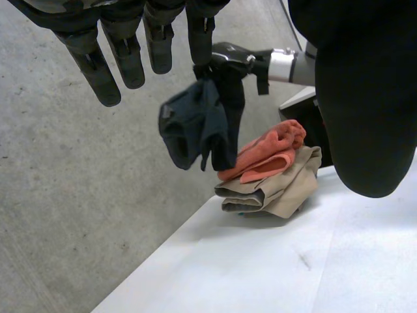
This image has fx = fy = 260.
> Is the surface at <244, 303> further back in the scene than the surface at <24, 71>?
Nope
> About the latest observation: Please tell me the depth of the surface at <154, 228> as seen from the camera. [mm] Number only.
831
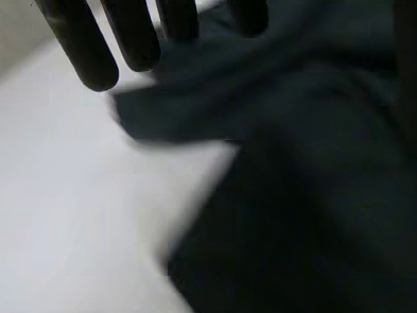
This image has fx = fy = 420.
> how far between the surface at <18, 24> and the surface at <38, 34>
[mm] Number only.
33
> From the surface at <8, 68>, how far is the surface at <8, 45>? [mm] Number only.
40
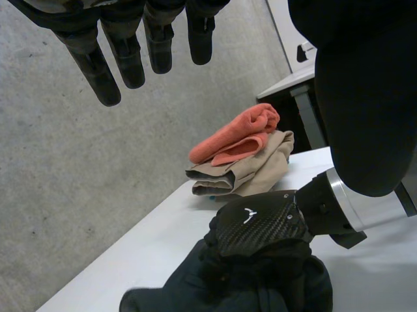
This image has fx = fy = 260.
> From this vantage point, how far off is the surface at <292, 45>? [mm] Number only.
2333
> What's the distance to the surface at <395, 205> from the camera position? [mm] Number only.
215
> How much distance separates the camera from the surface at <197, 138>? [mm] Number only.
1175
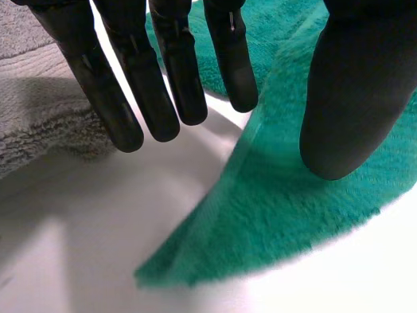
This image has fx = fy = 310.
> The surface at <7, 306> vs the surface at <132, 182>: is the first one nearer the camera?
Yep
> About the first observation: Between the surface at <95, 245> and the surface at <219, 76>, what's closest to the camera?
surface at <219, 76>
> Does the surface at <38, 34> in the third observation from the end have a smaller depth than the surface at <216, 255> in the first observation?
Nope
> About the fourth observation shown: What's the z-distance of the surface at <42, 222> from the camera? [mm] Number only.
148
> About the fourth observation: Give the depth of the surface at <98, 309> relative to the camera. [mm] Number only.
122
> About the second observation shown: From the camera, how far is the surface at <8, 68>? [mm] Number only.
692
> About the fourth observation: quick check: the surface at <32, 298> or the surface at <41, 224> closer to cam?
surface at <32, 298>
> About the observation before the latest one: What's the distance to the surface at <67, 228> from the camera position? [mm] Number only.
659
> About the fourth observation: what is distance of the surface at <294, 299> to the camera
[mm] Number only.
130
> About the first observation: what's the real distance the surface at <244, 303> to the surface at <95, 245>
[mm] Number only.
452
